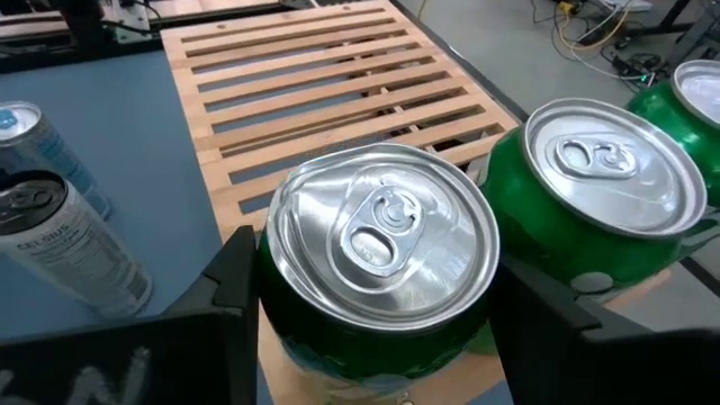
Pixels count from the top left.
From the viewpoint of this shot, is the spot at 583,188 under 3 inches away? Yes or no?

No

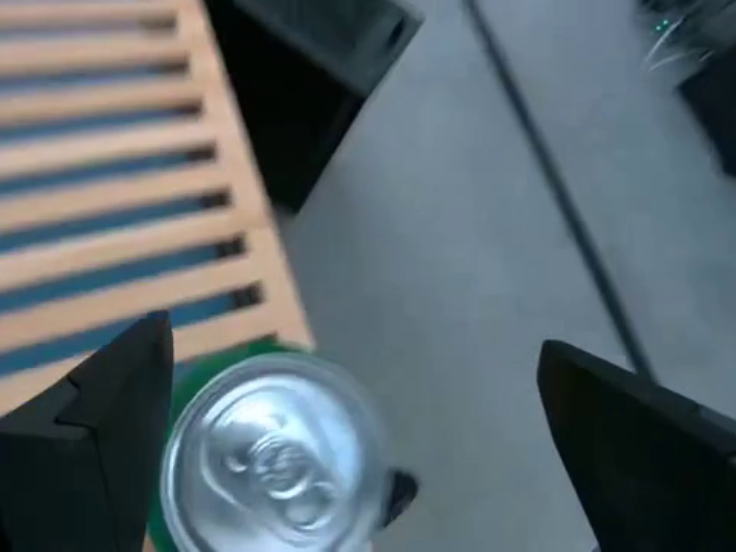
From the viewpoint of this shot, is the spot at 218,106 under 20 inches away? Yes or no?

Yes

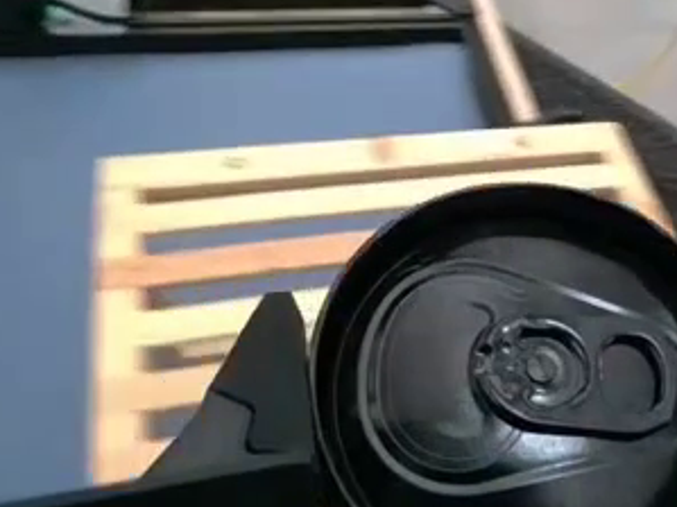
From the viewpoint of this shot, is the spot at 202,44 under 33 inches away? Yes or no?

Yes

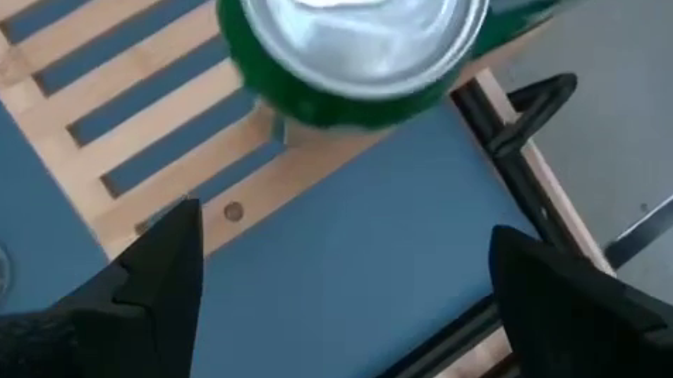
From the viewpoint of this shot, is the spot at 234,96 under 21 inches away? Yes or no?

Yes

